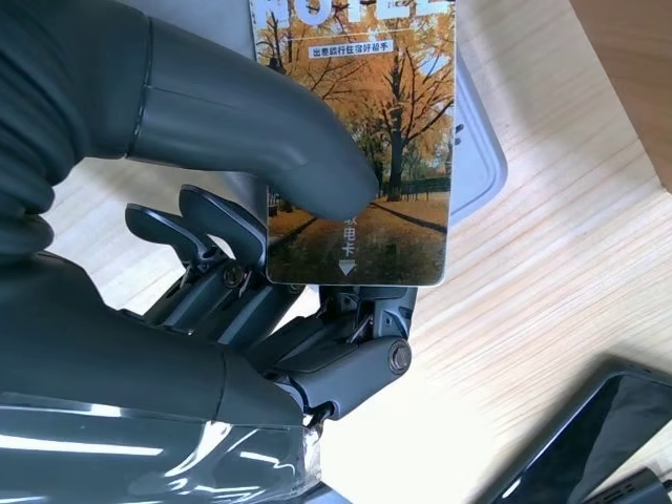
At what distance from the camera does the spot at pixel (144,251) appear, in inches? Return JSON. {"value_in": 9.9}
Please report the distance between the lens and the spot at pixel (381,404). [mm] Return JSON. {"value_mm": 324}
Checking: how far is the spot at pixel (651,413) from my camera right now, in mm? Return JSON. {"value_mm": 357}
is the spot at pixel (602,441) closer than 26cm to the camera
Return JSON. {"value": false}
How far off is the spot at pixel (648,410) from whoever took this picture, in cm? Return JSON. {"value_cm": 35.5}
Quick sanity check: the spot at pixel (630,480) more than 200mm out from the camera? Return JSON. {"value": true}
